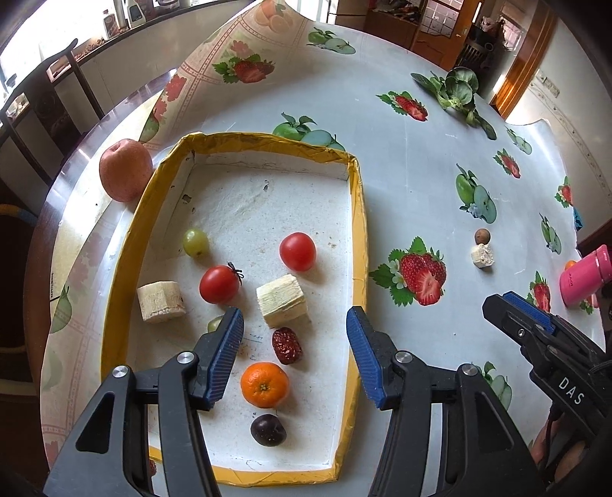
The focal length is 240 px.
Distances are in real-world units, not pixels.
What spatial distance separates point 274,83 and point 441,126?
0.272m

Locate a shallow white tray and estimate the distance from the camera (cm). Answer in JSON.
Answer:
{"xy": [358, 214], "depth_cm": 20.1}

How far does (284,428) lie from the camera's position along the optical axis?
145 millimetres

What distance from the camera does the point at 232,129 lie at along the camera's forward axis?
0.871 feet

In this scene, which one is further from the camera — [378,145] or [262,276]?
[378,145]

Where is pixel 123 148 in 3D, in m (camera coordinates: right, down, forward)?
(-0.186, -0.112, 0.189)

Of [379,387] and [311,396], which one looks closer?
[379,387]

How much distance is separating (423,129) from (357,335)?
326mm

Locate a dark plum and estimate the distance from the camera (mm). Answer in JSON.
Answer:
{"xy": [268, 430], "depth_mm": 133}

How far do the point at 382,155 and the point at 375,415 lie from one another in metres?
0.285

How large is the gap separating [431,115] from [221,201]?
351mm

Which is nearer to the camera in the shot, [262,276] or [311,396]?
[311,396]

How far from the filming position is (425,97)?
1.004ft

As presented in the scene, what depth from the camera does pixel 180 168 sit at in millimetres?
216

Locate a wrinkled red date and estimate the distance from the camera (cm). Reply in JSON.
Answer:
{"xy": [287, 345], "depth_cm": 16.5}

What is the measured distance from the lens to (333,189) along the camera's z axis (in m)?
0.244

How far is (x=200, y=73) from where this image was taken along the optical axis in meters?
0.251

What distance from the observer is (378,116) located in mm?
274

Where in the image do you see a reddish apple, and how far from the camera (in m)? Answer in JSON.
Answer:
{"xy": [125, 169], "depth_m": 0.195}

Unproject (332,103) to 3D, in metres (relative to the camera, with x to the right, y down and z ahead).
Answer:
(0.053, -0.203, 0.276)

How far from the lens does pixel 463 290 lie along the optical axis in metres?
0.212

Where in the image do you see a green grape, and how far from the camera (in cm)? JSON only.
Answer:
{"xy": [195, 242], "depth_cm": 19.1}
